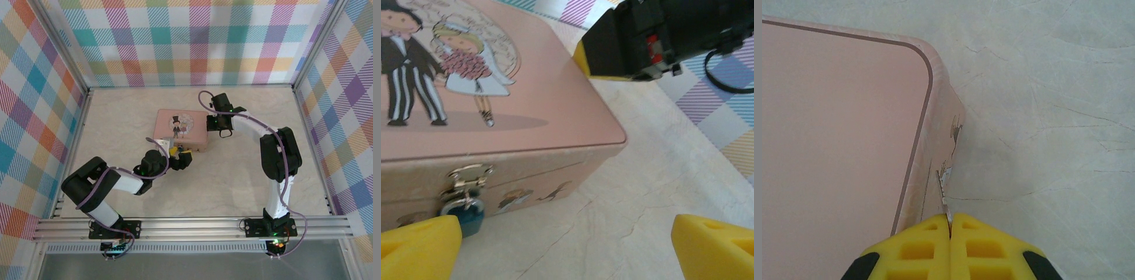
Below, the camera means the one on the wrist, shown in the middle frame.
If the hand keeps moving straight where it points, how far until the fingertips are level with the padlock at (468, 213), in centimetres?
2.6 centimetres from the fingertips.
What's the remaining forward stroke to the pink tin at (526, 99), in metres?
The pink tin at (526, 99) is 0.072 metres ahead.
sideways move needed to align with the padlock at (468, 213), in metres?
Estimate: 0.052 metres left.
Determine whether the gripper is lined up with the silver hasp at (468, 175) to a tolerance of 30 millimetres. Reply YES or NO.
NO
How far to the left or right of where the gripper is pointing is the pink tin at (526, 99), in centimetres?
Maybe 2.4 centimetres left.
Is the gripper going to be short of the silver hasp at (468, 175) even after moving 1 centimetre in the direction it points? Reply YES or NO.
YES
